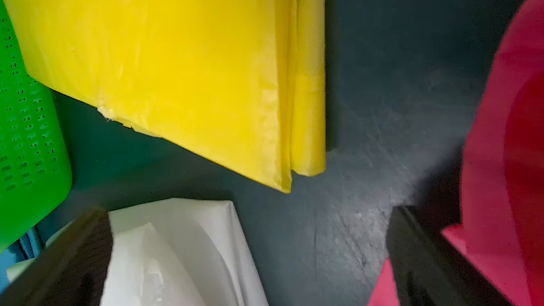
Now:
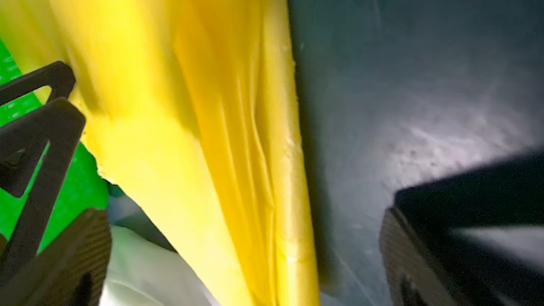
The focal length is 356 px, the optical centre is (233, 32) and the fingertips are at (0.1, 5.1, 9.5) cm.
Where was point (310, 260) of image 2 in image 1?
[321, 94]
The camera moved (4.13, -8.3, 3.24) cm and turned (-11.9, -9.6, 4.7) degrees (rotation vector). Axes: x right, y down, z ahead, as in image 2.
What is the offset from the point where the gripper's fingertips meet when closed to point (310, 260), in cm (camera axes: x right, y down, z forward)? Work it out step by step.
In image 1: (321, 94)
Lens distortion: small
Without the rotation = (321, 94) rotated by (11.9, 9.6, -4.7) degrees = (388, 11)
Disparity in y = 11 − 260 = -249 px
Pixels from centre = 11 − 32 = -21 px
Depth = (focal length × move down − pixels from centre × move ahead) ÷ disparity = (356 × (-8.3) − (-21) × 3.24) ÷ (-249) = (-2954.8 − (-68.04)) ÷ (-249) = -2886.76 ÷ (-249) = 11.6 cm
Right of the camera ≈ 2.5 cm
Down from the camera ≈ 6.9 cm
Offset = (right, down, depth) − fingertips = (2.5, 6.9, 11.6) − (0.1, 5.1, 9.5) = (2.4, 1.8, 2.1) cm
Between the fingers? no
